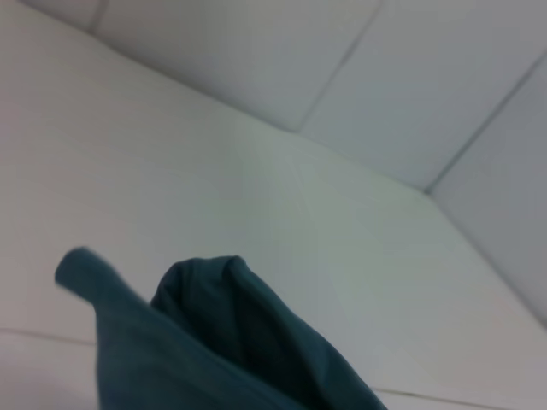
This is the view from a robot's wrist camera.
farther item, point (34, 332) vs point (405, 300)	Point (405, 300).
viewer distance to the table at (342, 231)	73.1cm.
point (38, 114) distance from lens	52.9cm.
